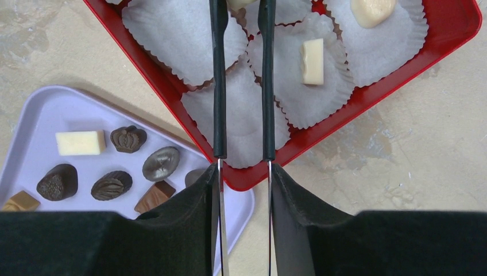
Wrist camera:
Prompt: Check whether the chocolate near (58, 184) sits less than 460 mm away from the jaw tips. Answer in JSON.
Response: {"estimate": true}

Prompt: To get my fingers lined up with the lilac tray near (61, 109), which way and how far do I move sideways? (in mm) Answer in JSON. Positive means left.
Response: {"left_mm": 166}

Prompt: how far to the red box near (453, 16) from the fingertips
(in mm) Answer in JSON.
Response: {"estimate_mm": 178}

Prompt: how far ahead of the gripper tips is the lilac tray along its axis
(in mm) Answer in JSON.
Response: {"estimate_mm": 80}

